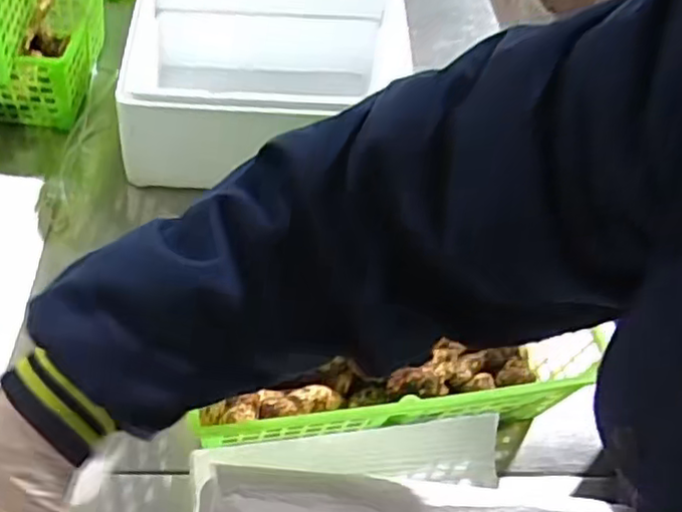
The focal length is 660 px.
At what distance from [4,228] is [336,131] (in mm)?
426

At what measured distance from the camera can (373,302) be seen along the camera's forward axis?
1.185 ft

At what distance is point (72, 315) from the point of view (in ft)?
1.040

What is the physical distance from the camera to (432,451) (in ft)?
1.912

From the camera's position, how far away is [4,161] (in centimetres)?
74.6

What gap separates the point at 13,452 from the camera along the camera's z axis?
30.2cm

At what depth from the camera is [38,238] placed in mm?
654

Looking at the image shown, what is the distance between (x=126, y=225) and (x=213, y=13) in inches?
10.33

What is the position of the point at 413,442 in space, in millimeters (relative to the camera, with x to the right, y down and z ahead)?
(59, 161, 575)

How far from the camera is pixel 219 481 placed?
0.414 metres

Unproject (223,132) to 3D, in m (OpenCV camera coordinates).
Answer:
(-0.118, -0.118, 0.656)

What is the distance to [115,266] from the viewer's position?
32.9 centimetres

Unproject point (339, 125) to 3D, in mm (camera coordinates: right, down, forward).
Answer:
(-4, -67, 372)

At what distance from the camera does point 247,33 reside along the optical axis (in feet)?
2.663
